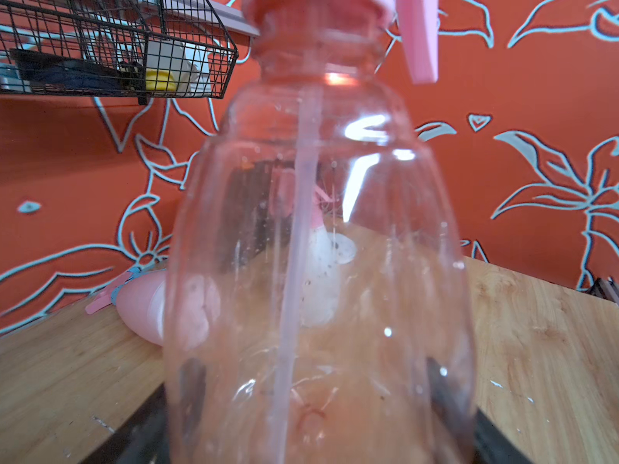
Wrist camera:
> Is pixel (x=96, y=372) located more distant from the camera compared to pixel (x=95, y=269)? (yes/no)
no
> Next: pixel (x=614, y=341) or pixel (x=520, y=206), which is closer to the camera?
pixel (x=614, y=341)
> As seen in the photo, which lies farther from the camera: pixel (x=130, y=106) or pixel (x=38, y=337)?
pixel (x=130, y=106)
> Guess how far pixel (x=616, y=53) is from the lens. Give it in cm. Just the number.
39.1
